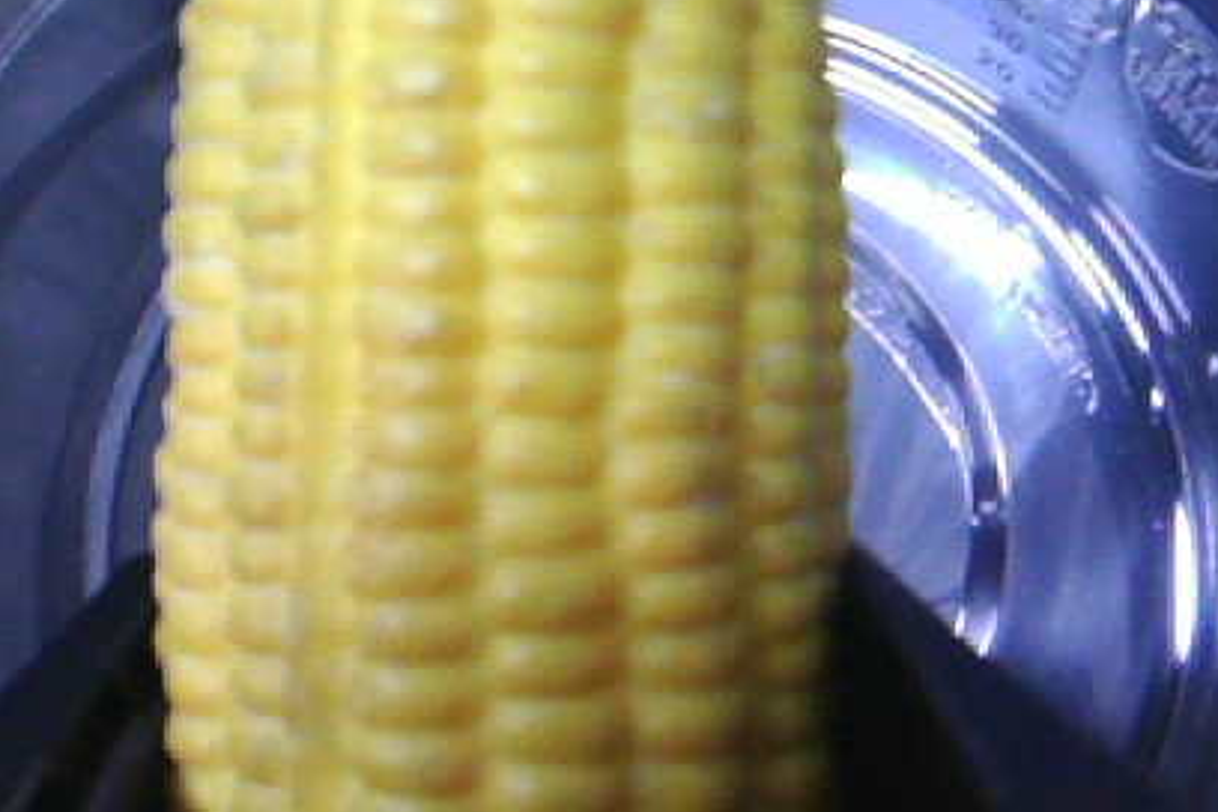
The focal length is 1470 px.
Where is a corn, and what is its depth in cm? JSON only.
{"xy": [503, 467], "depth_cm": 8.1}
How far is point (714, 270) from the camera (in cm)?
8.6
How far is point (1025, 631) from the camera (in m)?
0.240
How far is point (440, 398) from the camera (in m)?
0.081
